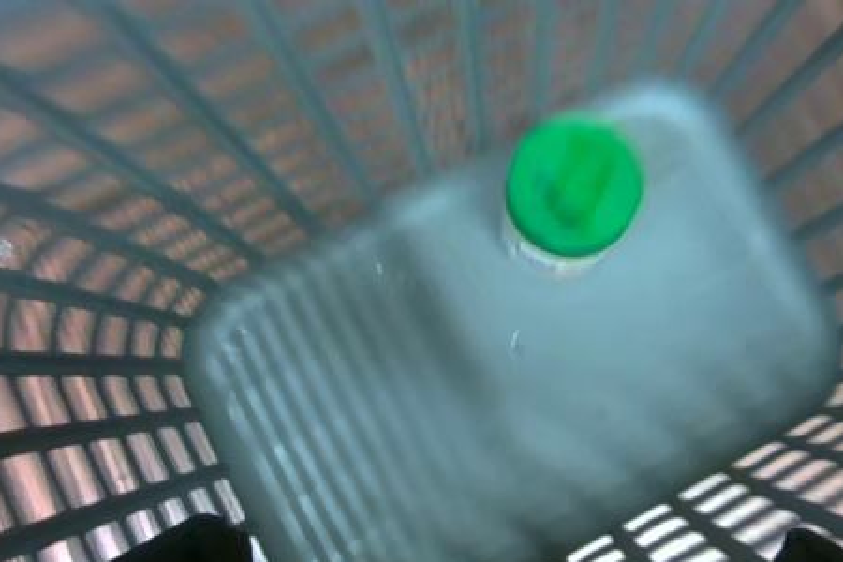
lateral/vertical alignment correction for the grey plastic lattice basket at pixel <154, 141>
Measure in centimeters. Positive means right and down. [-13.0, -4.0]
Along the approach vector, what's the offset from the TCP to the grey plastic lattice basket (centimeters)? 16.0
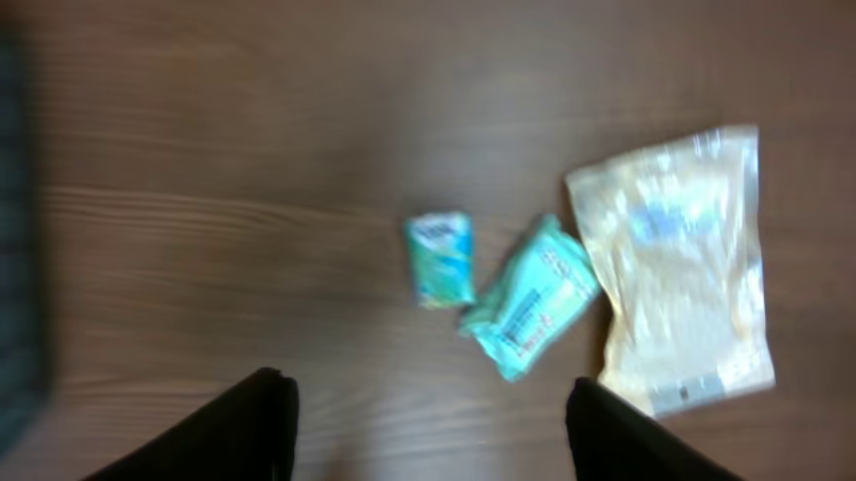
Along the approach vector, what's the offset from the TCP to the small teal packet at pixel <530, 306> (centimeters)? 22.6
